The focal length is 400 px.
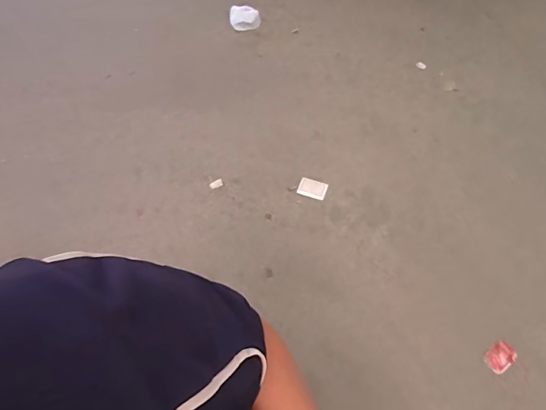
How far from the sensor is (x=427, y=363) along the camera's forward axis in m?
1.26

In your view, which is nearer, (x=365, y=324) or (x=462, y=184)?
(x=365, y=324)

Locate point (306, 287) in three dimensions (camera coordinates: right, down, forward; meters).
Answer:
(0.128, 0.295, 1.467)

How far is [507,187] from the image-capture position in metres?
1.68

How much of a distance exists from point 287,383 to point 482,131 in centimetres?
188.5

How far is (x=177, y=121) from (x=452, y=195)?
129.6cm

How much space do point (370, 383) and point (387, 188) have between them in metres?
0.78

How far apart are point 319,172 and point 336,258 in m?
0.42

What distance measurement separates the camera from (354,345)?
4.332 feet

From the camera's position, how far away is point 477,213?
5.276 ft

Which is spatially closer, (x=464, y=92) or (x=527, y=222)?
(x=527, y=222)

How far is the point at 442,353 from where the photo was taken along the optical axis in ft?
4.21

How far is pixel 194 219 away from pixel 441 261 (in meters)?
0.98

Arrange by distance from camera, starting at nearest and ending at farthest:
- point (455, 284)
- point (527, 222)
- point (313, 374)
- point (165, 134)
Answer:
1. point (313, 374)
2. point (455, 284)
3. point (527, 222)
4. point (165, 134)

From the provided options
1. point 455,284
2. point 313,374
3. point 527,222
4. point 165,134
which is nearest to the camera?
point 313,374

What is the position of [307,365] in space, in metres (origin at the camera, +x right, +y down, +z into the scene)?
(0.115, 0.506, 1.300)

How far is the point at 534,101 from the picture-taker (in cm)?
201.0

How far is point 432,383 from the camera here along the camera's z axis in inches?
48.99

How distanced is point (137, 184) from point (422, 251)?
1.25m

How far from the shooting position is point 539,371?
127.1cm

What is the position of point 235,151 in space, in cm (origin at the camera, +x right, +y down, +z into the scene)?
(-15.9, -24.1, 180.7)

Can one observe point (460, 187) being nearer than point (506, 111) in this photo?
Yes

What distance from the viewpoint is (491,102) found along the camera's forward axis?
1989 millimetres
